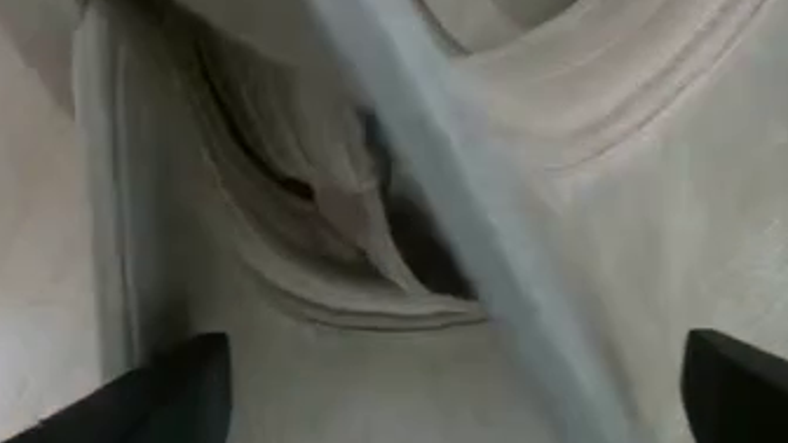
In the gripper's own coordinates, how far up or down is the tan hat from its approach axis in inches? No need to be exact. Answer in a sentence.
Shift 1 in up to line up.
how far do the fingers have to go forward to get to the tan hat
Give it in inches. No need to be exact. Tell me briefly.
The tan hat: 2 in.
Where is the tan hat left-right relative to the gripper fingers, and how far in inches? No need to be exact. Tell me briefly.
Approximately 3 in right.
